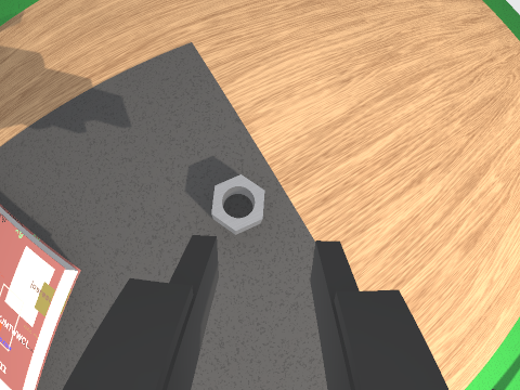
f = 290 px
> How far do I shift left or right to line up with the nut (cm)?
Left by 2.4 centimeters.
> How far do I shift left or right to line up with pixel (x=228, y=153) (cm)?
Left by 3.6 centimeters.
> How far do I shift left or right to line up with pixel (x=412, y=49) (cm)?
Right by 19.1 centimeters.
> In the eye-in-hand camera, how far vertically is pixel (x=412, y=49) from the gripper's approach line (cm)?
Up by 13.4 centimeters.
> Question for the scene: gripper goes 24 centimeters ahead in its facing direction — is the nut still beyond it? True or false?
False.
